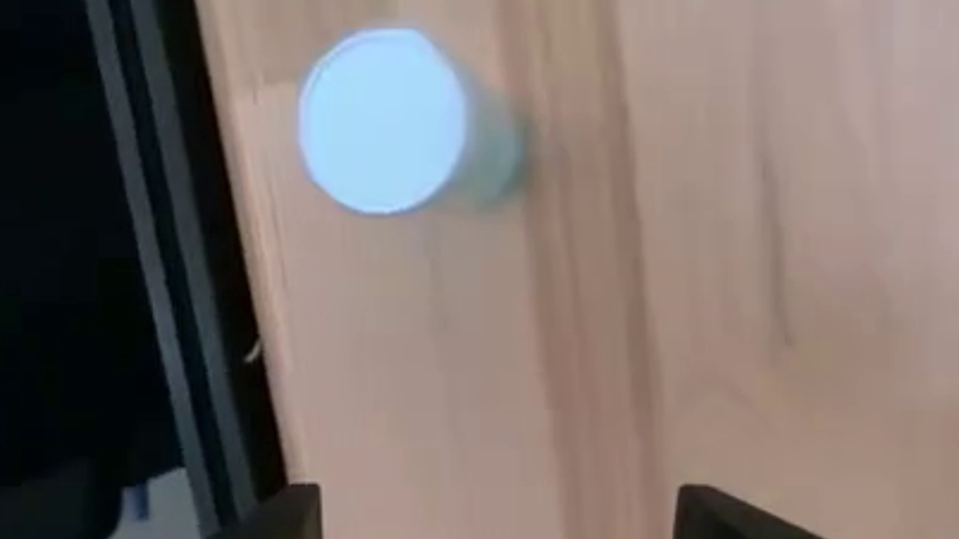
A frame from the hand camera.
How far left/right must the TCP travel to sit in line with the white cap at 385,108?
About 18 millimetres to the left, I think.
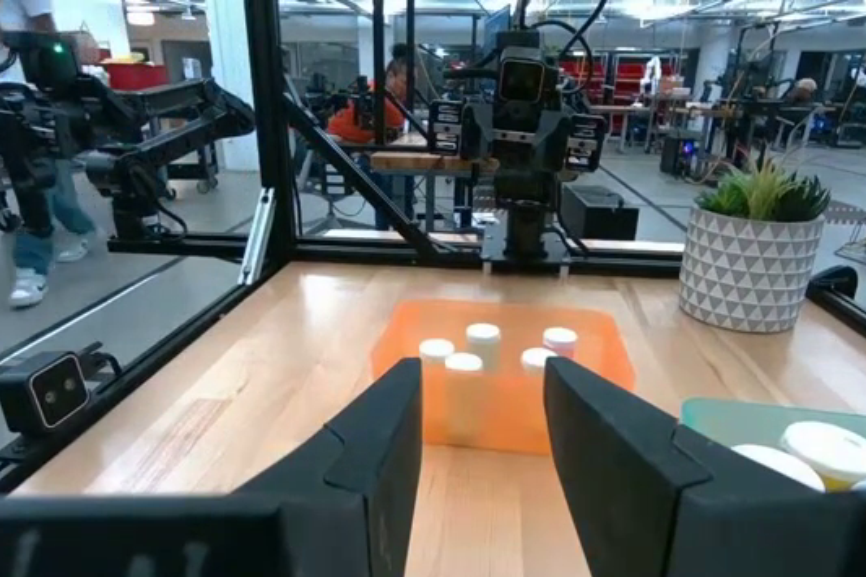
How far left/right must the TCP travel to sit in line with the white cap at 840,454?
About 202 millimetres to the right, I think.
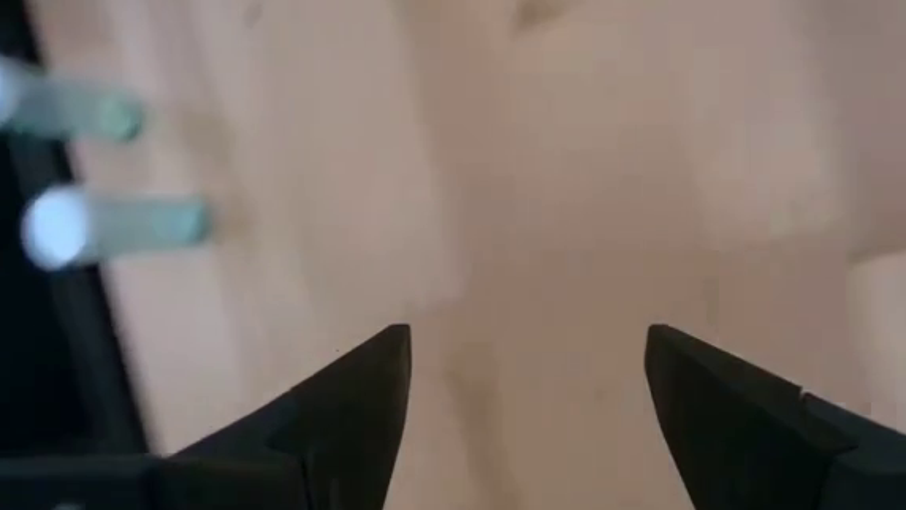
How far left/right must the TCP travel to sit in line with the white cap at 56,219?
About 165 millimetres to the left, I think.
